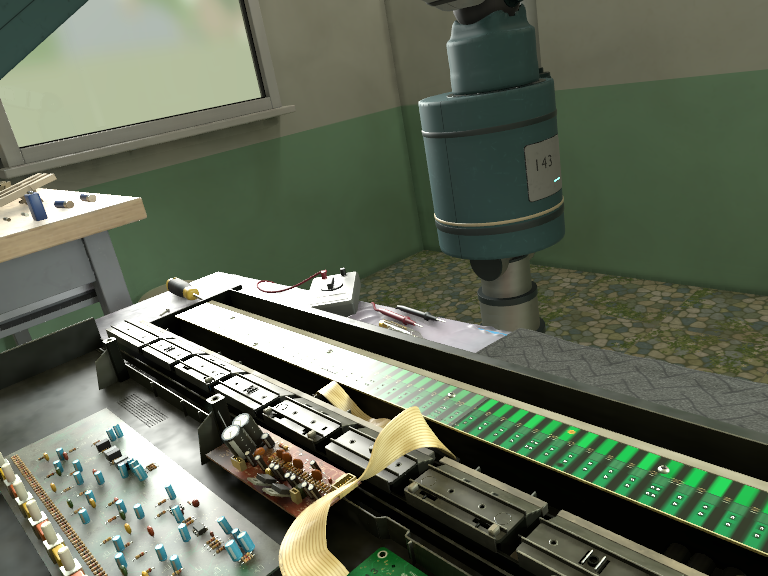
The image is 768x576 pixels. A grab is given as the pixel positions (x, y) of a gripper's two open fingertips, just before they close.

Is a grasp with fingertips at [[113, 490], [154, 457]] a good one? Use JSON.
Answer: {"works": true}

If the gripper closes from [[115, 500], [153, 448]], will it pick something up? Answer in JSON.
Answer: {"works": true}

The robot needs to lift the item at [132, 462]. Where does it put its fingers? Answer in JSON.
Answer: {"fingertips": [[119, 487], [150, 458]]}

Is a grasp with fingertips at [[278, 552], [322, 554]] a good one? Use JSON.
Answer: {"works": false, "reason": "misses"}

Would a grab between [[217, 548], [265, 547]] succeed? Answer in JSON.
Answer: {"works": true}

